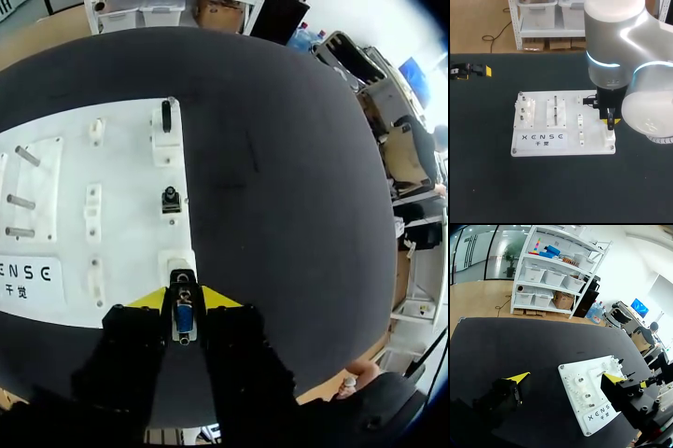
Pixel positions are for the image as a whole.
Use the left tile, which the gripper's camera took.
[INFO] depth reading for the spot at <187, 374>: 17.8 centimeters
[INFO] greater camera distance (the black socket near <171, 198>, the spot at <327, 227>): The spot at <327, 227>
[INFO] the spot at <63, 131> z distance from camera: 15.3 centimeters
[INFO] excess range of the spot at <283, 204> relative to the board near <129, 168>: 5.7 centimeters
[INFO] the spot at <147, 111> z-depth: 18.5 centimeters
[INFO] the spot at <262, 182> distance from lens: 22.5 centimeters
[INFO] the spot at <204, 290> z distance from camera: 10.1 centimeters
